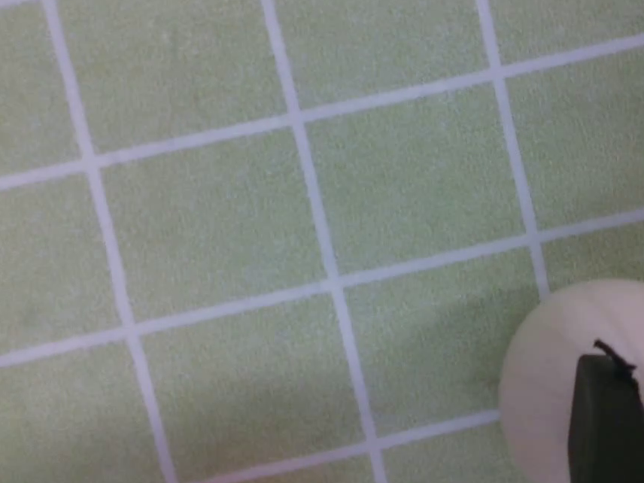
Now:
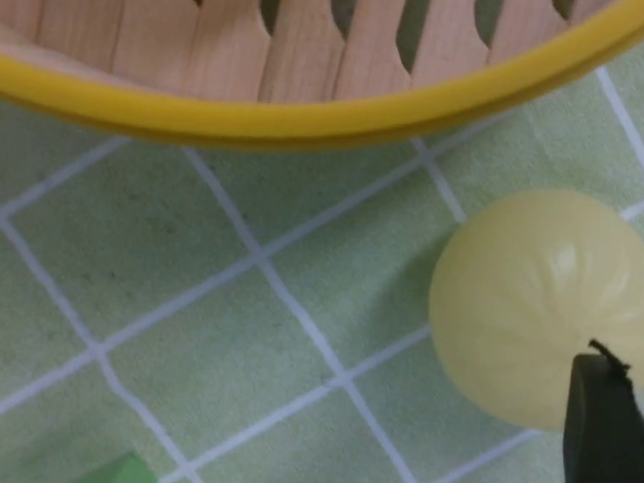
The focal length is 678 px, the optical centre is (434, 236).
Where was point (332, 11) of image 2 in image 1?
out of view
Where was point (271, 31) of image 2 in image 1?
out of view
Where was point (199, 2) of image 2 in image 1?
out of view
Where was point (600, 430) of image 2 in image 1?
on the gripper
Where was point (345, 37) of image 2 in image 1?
out of view
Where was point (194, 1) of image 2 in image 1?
out of view
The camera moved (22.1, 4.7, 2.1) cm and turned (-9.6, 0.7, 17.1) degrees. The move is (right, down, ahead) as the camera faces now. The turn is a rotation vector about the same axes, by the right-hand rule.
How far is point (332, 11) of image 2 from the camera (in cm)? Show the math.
Same point in image 1: out of view, so can't triangulate
Depth ≈ 13.8 cm
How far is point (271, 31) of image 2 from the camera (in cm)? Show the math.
Same point in image 1: out of view, so can't triangulate
Depth ≈ 13.6 cm
